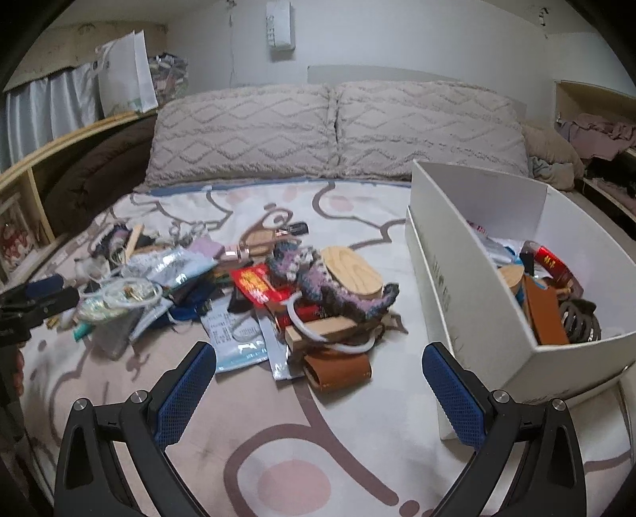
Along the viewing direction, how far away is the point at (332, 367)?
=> Approximately 16.8cm.
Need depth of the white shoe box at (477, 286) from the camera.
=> Close to 12.5cm.
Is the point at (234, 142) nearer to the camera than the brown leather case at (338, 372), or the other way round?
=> Looks like the brown leather case at (338, 372).
